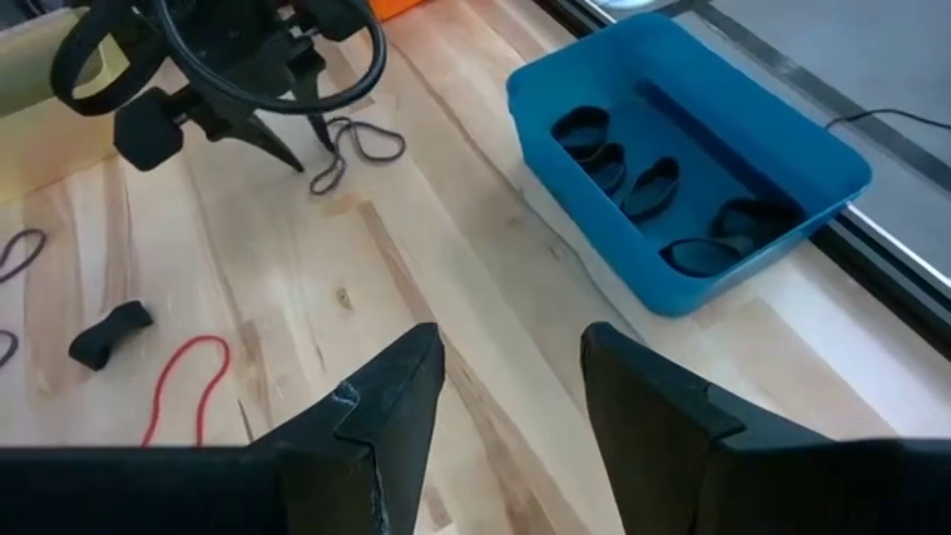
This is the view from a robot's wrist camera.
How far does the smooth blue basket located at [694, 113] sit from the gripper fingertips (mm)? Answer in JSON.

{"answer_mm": 301}

